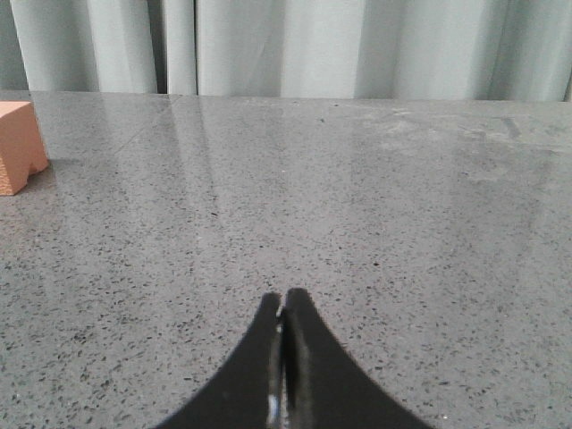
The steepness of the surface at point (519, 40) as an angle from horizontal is 88°.
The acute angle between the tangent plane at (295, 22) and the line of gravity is 2°.
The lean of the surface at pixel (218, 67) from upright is 3°.
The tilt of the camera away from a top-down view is 61°.
